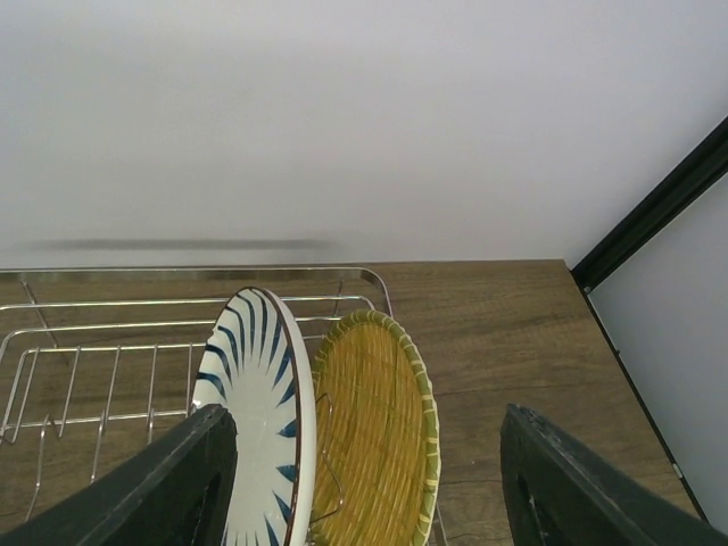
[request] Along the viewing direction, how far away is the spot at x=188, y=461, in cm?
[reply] It's 7.1cm away.
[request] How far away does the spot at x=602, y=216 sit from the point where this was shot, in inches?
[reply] I'd estimate 21.2in.
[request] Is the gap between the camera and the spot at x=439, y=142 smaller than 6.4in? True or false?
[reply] False.
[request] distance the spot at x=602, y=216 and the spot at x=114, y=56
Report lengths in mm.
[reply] Somewhere around 525mm.
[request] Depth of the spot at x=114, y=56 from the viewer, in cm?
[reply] That's 28.9cm.
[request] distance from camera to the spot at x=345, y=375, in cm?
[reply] I'd estimate 34.7cm.
